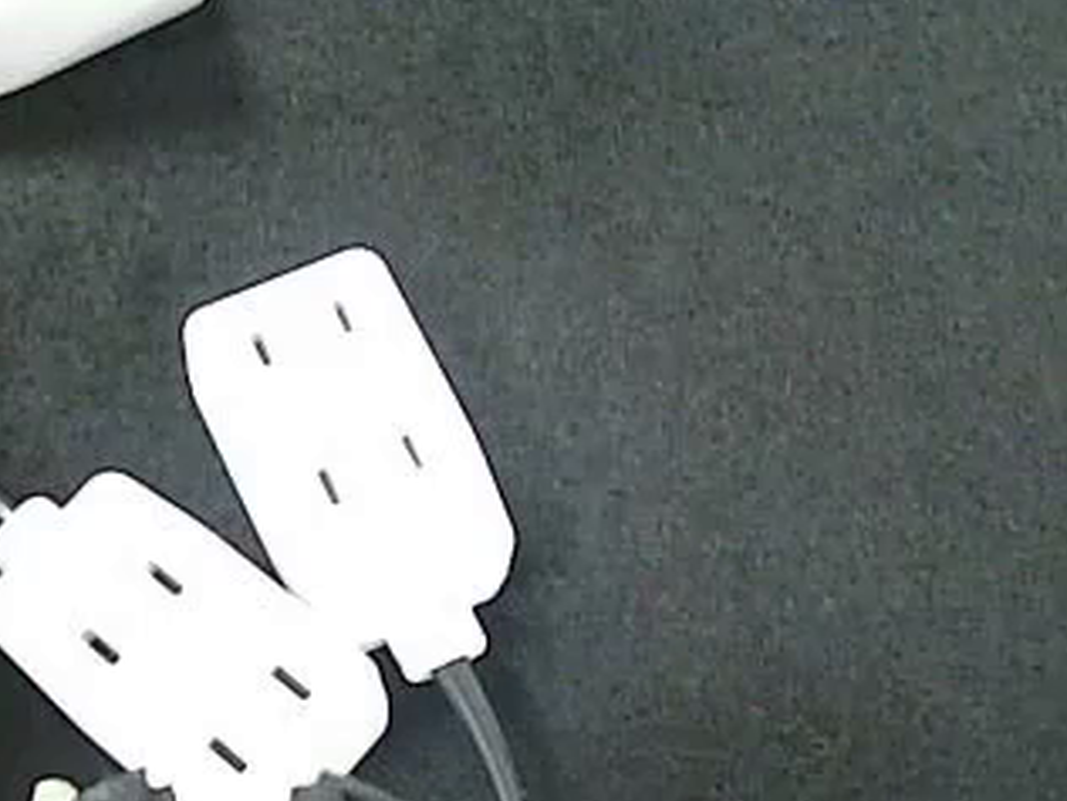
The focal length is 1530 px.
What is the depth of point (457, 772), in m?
0.20
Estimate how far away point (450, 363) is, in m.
0.22
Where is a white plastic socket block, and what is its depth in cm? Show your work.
Location: (332, 410)
Opposite edges: (269, 283), (451, 660)
Size in pixels = sqrt((451 - 269)**2 + (660 - 283)**2) = 419 px
Real size ~ 5.6 cm
Depth = focal length * real size / size in pixels = 1530 * 5.6 / 419 = 20.4 cm
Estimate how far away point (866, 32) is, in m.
0.23
